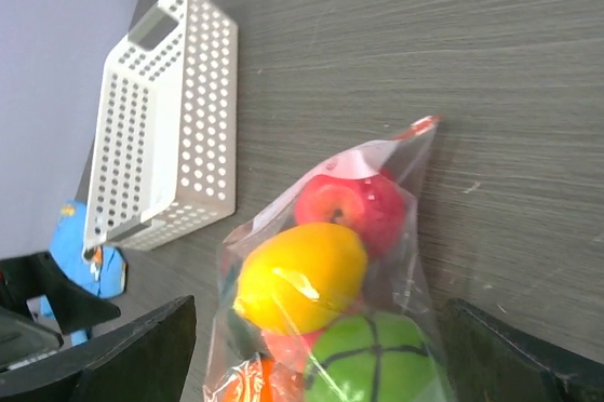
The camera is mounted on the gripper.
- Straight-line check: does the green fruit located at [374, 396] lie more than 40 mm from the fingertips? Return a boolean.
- true
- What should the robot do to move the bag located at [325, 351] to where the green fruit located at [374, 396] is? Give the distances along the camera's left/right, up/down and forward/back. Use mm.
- right by 24 mm; down by 18 mm; back by 19 mm
